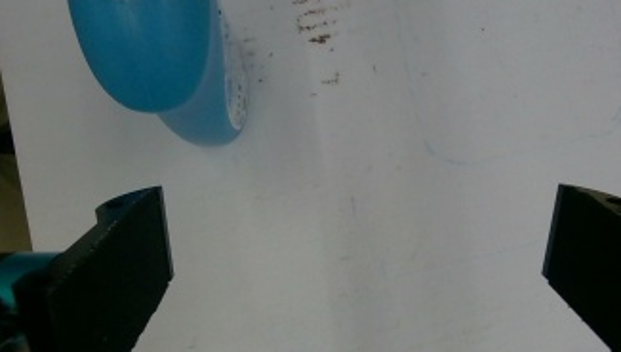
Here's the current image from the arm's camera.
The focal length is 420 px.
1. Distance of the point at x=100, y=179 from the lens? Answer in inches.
12.1 inches
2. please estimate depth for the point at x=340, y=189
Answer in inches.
12.4 inches
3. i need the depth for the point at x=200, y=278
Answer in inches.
12.1 inches
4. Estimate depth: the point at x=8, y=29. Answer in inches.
12.1 inches
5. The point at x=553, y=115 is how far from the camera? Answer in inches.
12.9 inches
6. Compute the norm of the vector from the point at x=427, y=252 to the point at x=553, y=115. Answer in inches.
5.9 inches
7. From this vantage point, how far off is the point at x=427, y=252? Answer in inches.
12.5 inches
